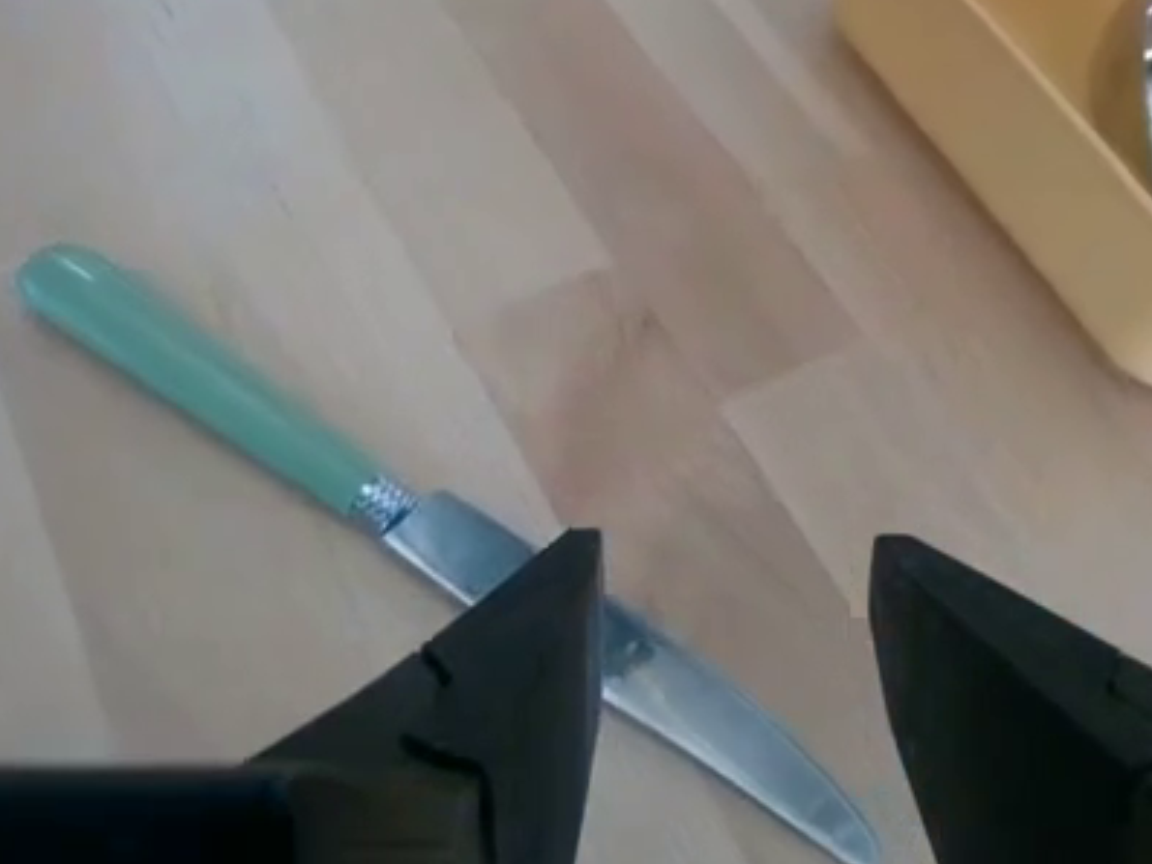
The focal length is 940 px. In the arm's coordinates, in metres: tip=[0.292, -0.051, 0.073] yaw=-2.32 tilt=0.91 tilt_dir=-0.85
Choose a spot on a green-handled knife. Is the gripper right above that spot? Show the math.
Green-handled knife: pixel (364, 503)
Where the gripper would land: (654, 745)
Error right in the image ≈ -0.063 m
Error up in the image ≈ 0.047 m
Image right, in the arm's axes = (cos(yaw), sin(yaw)) = (cos(-2.32), sin(-2.32)) = (-0.681, -0.732)
Image up, in the arm's axes = (-sin(yaw), cos(yaw)) = (0.732, -0.681)
Move = error right × image right + error up × image up = -0.063 × (-0.681, -0.732) + 0.047 × (0.732, -0.681) = (0.077, 0.014) m
New position = tip + move = (0.292, -0.051) + (0.077, 0.014) = (0.369, -0.037) m
Distance to move = √(0.077² + 0.014²) = 0.078 m
Lined up (within 0.02 m)? 0.078 ≥ 0.02, so no
